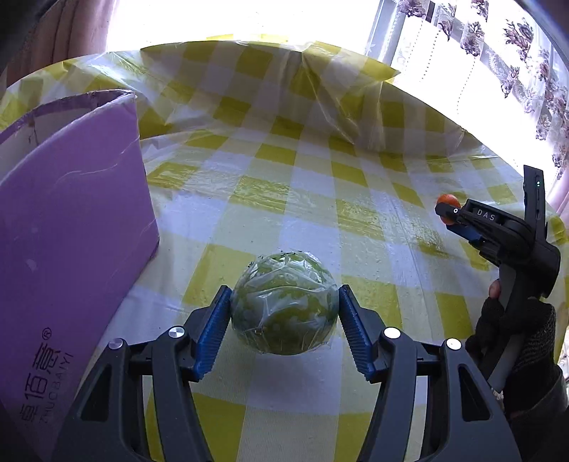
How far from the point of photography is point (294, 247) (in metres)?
0.190

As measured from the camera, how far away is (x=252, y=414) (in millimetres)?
94

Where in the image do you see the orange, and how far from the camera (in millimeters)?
(448, 198), 226 millimeters

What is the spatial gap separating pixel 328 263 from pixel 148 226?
5.77 inches

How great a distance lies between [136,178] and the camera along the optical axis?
105 mm

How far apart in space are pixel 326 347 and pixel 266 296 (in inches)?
2.86

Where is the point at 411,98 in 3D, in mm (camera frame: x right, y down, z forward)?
(262, -286, 334)

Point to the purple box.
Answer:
(71, 227)

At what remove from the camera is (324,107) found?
0.364m

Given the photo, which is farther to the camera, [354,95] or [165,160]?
[354,95]

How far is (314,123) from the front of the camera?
38.7 centimetres

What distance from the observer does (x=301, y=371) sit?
0.119 meters

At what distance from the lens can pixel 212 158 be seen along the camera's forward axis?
0.269 metres

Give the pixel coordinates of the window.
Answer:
[248,17]

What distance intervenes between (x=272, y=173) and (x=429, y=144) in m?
0.372

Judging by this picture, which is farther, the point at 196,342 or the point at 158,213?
the point at 158,213

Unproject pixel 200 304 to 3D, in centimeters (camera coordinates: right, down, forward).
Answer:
(-5.8, 4.6, 13.6)

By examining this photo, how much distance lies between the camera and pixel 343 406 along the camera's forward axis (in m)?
0.105

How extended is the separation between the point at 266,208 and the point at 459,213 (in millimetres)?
223
